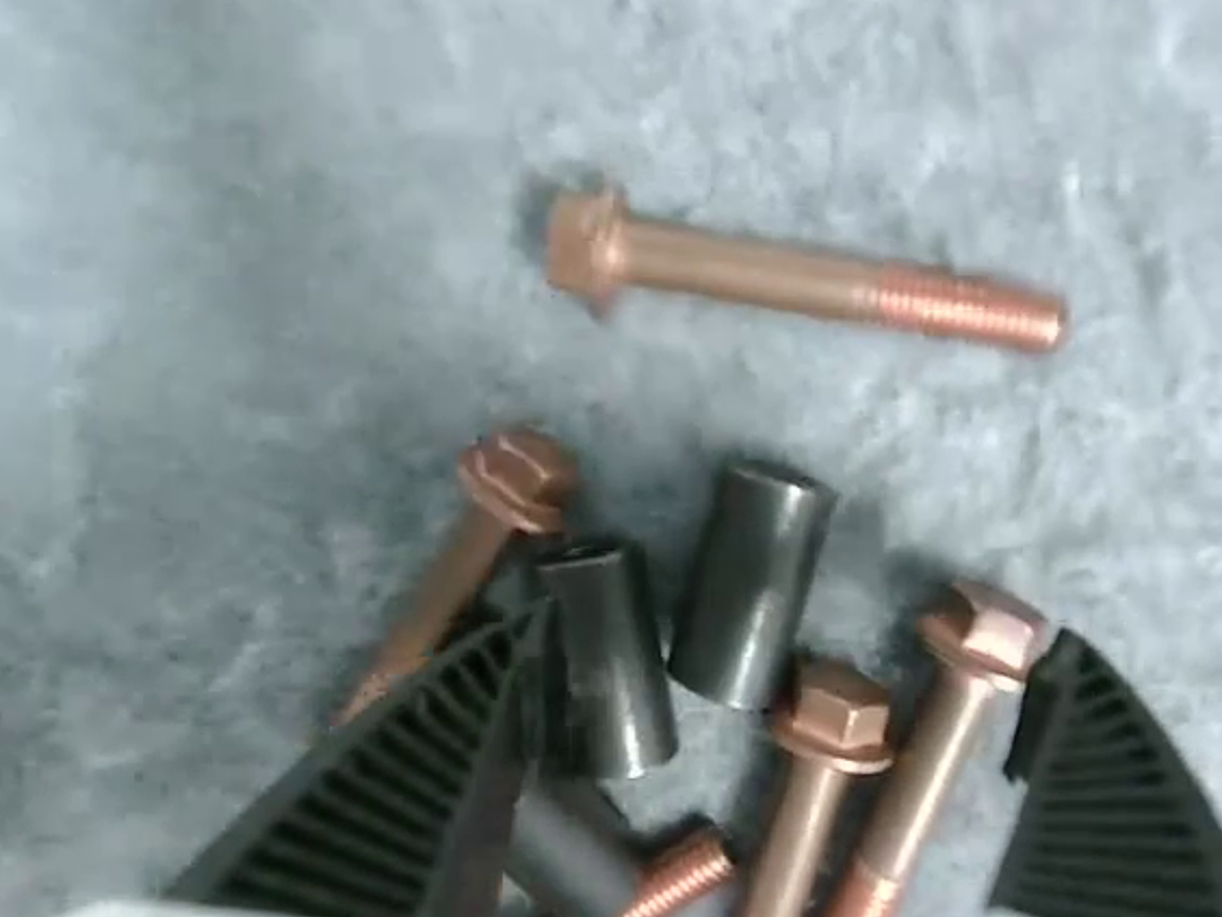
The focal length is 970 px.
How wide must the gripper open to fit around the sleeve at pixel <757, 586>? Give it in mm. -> 17 millimetres
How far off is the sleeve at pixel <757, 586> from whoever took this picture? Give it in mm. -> 139 millimetres
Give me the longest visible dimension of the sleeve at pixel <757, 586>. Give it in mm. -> 35 millimetres
